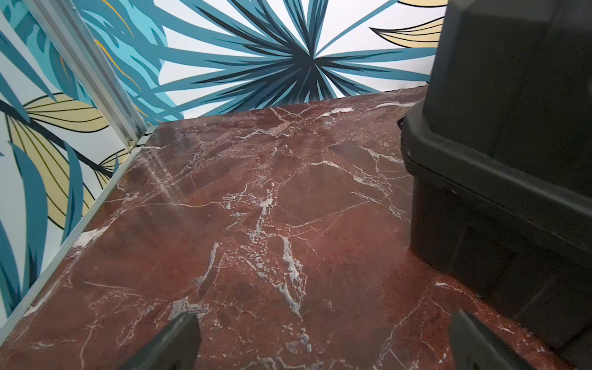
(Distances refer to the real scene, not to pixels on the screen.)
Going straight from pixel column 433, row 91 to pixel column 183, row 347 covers 14.0 centimeters.
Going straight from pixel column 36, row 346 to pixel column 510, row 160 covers 32.9 centimeters.
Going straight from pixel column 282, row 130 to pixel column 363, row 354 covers 27.0 centimeters.
